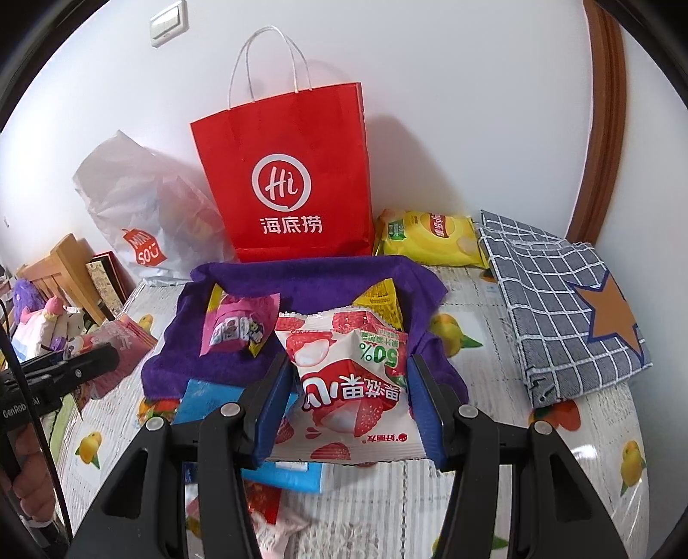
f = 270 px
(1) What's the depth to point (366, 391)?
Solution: 9.4 cm
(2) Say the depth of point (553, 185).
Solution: 37.6 cm
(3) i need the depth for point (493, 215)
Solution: 42.8 cm
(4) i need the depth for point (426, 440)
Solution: 7.6 cm
